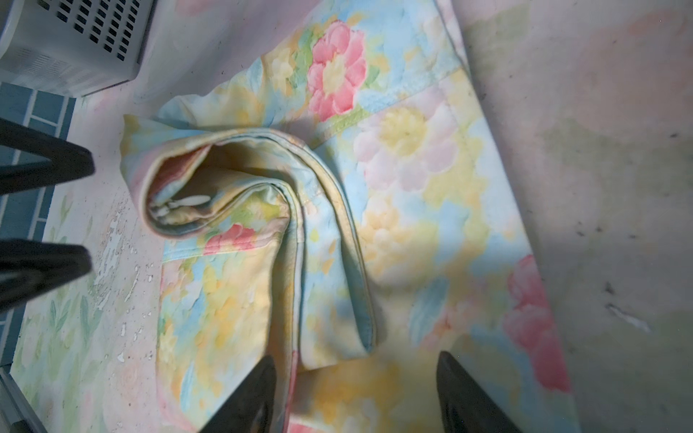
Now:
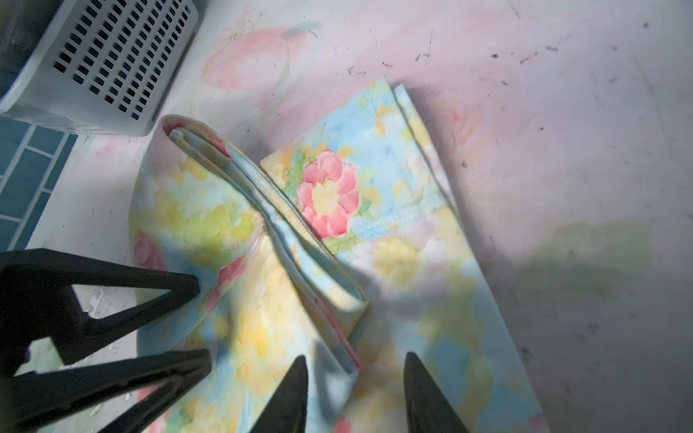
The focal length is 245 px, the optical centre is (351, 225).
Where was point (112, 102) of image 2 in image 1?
[96, 41]
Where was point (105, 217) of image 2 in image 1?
[111, 158]
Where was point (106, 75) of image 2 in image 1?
[87, 13]
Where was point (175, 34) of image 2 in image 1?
out of view
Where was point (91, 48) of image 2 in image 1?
out of view
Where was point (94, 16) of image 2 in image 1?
out of view
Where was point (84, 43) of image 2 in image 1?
out of view
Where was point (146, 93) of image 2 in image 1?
[127, 33]
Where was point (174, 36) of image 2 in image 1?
out of view
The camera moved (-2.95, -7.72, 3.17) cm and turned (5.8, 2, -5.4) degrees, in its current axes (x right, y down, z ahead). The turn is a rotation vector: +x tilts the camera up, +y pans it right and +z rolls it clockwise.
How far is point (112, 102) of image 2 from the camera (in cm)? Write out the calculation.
Same point in image 1: (96, 41)
Lens distortion: small, but non-square pixels can throw off triangulation
Estimated depth ≈ 28.1 cm
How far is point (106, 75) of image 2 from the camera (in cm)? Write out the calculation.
Same point in image 1: (87, 13)
Lens distortion: small, but non-square pixels can throw off triangulation
Estimated depth ≈ 27.0 cm
